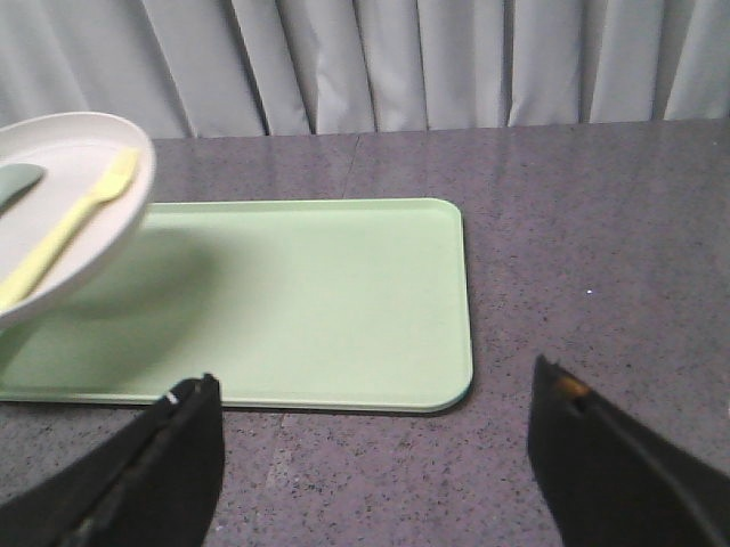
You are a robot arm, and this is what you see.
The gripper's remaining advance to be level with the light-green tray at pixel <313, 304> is 12.8 in.
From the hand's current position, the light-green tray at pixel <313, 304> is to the left.
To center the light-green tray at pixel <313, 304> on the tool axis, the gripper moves 1.8 in left and 5.0 in down.
